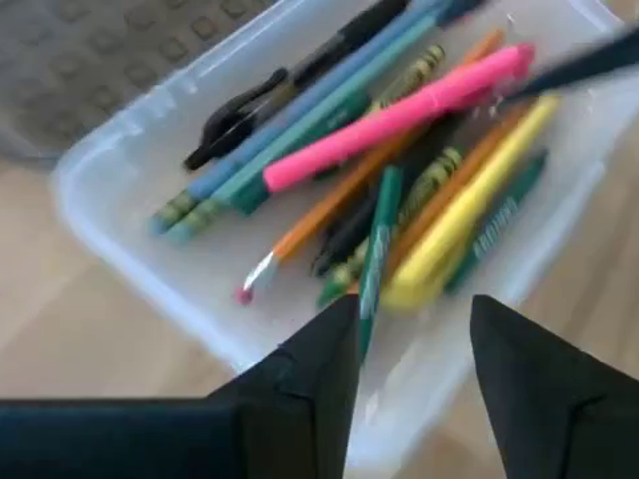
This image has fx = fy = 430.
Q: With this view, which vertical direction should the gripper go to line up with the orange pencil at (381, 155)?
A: up
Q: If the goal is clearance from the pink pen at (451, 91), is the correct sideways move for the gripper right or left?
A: left
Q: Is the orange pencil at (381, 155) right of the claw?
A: nope
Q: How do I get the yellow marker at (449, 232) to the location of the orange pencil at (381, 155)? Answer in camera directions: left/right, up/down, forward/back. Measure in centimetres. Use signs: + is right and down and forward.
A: [-2.7, -3.2, 1.0]
